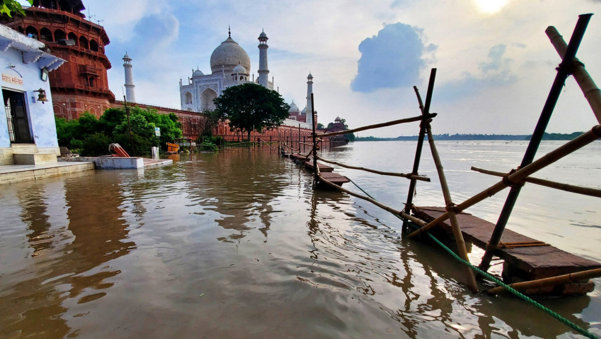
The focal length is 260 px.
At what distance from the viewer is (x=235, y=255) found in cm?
316

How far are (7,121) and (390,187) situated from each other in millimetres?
15672

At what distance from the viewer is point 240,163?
15031 millimetres

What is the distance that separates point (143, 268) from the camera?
2820mm

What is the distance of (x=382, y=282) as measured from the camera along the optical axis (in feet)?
8.84

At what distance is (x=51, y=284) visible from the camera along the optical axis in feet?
8.26

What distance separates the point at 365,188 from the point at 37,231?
24.6 ft

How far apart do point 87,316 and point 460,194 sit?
8391 mm

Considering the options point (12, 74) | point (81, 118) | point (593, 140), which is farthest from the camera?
point (81, 118)

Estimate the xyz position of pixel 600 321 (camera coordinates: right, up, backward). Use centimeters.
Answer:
(250, -126, -217)

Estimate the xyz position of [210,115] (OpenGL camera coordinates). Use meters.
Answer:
(-12.83, 7.66, -36.97)

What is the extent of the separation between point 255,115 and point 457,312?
121 feet

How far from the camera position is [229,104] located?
3653 cm

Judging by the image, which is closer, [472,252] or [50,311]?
[50,311]

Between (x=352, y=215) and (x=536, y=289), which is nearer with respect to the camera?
(x=536, y=289)

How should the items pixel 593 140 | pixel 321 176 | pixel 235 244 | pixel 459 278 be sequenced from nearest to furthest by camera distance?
pixel 593 140, pixel 459 278, pixel 235 244, pixel 321 176

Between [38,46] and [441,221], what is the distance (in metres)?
16.7

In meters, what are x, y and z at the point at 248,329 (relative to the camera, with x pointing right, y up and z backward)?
(-0.39, -1.21, -1.97)

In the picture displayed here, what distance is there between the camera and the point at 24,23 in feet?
78.0

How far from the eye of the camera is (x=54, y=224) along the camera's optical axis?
13.7ft

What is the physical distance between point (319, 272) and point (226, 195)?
13.7 ft

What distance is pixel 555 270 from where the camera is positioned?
2.28 metres

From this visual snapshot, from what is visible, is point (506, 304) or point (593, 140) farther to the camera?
point (506, 304)
